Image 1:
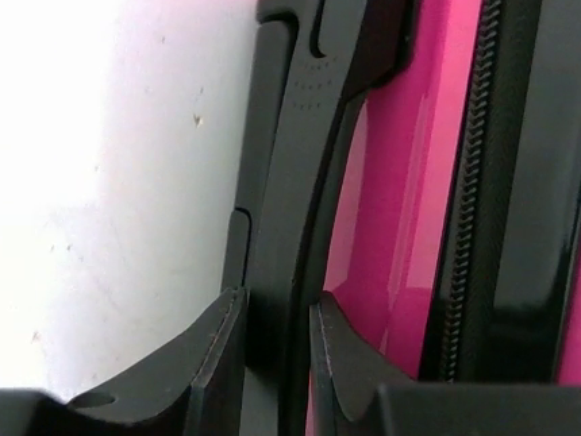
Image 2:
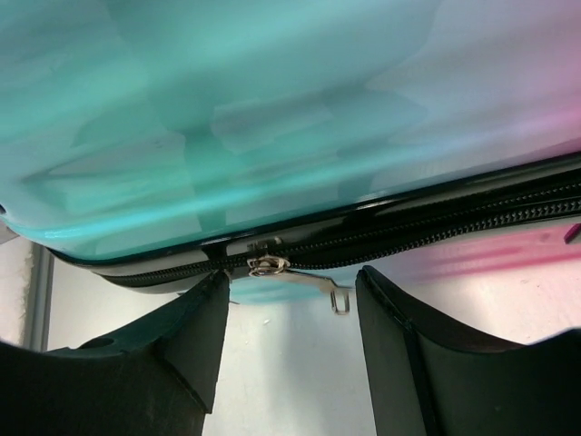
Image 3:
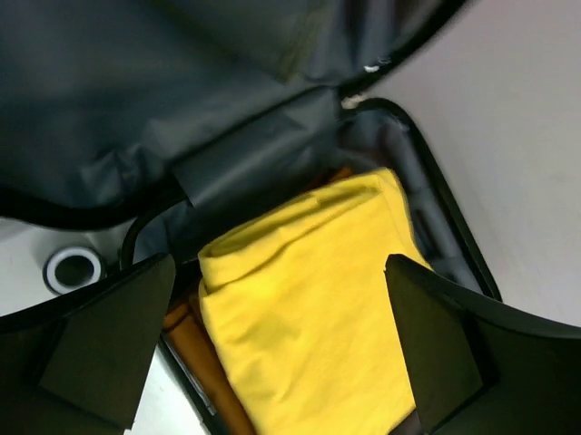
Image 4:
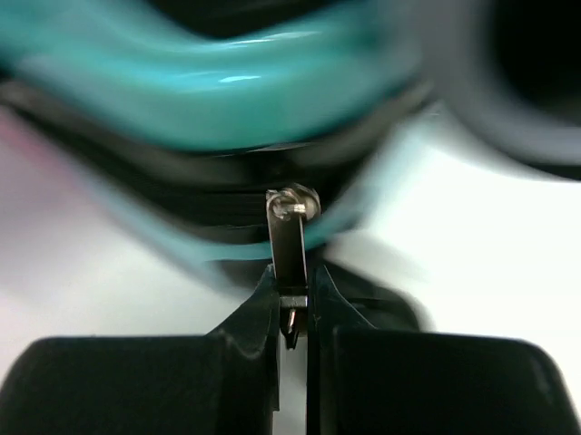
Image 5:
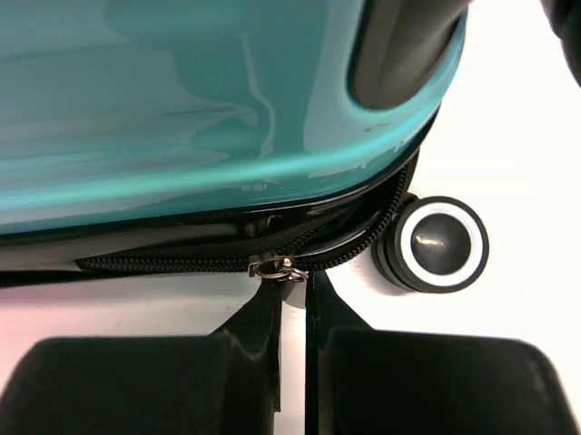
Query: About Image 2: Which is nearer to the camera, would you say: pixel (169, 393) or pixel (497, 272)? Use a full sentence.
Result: Of pixel (169, 393) and pixel (497, 272), the lower depth value goes to pixel (169, 393).
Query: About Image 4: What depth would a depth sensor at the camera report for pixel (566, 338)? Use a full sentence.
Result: As far as I can tell, pixel (566, 338) is 8.2 inches from the camera.
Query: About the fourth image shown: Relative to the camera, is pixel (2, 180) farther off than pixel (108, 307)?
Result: yep
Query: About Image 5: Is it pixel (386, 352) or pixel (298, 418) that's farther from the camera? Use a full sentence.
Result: Of pixel (386, 352) and pixel (298, 418), the one farther from the camera is pixel (298, 418).
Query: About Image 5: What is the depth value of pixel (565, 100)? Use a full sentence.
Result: The range from the camera to pixel (565, 100) is 10.5 inches.
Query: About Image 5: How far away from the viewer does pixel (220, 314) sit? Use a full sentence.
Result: In camera coordinates, pixel (220, 314) has a depth of 8.6 inches.
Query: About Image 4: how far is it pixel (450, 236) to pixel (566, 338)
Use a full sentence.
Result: The actual distance between pixel (450, 236) and pixel (566, 338) is close to 3.4 inches.
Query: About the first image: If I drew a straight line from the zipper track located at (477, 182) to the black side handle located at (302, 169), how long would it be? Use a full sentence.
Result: Going straight from the zipper track located at (477, 182) to the black side handle located at (302, 169) covers 1.7 inches.
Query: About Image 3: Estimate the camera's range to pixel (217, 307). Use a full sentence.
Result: Relative to the camera, pixel (217, 307) sits at a depth of 11.7 inches.
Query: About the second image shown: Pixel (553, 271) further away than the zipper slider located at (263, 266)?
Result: yep
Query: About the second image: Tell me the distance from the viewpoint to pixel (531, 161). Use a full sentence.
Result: Pixel (531, 161) has a depth from the camera of 3.7 inches.
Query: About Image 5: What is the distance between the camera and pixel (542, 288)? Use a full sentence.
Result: The camera sees pixel (542, 288) at a depth of 9.1 inches.
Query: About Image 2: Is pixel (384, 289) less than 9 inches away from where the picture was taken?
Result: yep
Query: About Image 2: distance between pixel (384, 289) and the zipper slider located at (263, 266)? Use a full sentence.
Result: Taking depth into account, pixel (384, 289) and the zipper slider located at (263, 266) are 1.6 inches apart.
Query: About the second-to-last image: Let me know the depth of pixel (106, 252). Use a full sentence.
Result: The image puts pixel (106, 252) at a depth of 9.7 inches.
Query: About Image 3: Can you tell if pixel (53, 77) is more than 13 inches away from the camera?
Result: nope
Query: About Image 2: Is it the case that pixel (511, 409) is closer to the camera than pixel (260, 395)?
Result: yep
